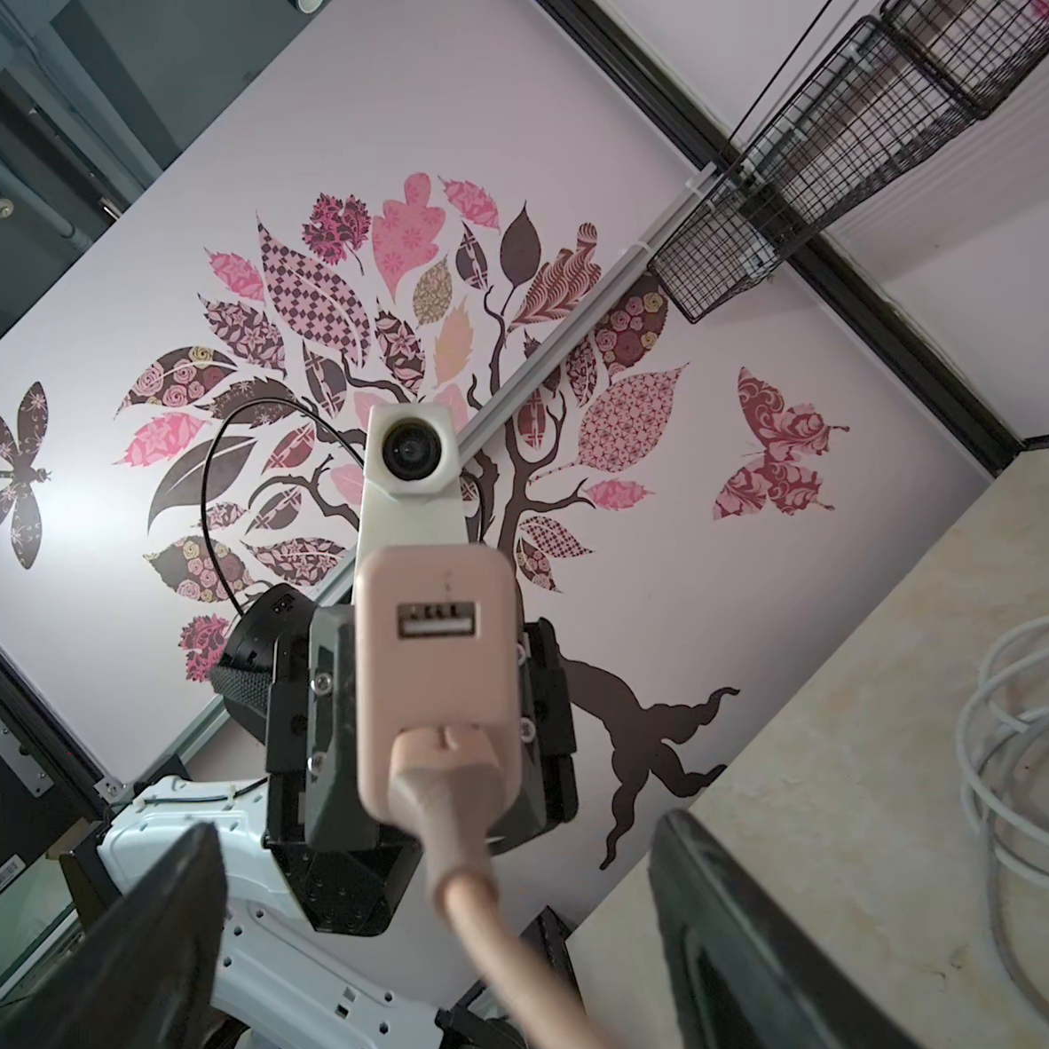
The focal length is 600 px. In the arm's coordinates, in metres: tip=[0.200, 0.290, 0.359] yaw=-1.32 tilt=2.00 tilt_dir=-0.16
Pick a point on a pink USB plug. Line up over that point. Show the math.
Pink USB plug: pixel (445, 763)
Where the gripper would land: (430, 846)
Error right in the image ≈ 0.011 m
Error up in the image ≈ -0.010 m (measured in the arm's xy plane; from this camera angle, the point appears above the landing spot)
Image right, in the arm's axes = (cos(yaw), sin(yaw)) = (cos(-1.32), sin(-1.32)) = (0.248, -0.969)
Image up, in the arm's axes = (-sin(yaw), cos(yaw)) = (0.969, 0.248)
Move = error right × image right + error up × image up = 0.011 × (0.248, -0.969) + (-0.010) × (0.969, 0.248) = (-0.007, -0.013) m
New position = tip + move = (0.200, 0.290) + (-0.007, -0.013) = (0.193, 0.277) m
Distance to move = √((-0.007)² + (-0.013)²) = 0.015 m
Lined up before moving (within 0.02 m)? 0.015 < 0.02, so yes
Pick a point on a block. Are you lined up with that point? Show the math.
Block: pixel (436, 664)
Where the gripper would land: (430, 846)
Error right in the image ≈ 0.018 m
Error up in the image ≈ -0.005 m (measured in the arm's xy plane; from this camera angle, the point appears above the landing spot)
Image right, in the arm's axes = (cos(yaw), sin(yaw)) = (cos(-1.32), sin(-1.32)) = (0.248, -0.969)
Image up, in the arm's axes = (-sin(yaw), cos(yaw)) = (0.969, 0.248)
Move = error right × image right + error up × image up = 0.018 × (0.248, -0.969) + (-0.005) × (0.969, 0.248) = (0.000, -0.019) m
New position = tip + move = (0.200, 0.290) + (0.000, -0.019) = (0.200, 0.271) m
Distance to move = √(0.000² + (-0.019)²) = 0.019 m
Lined up (within 0.02 m)? 0.019 < 0.02, so yes
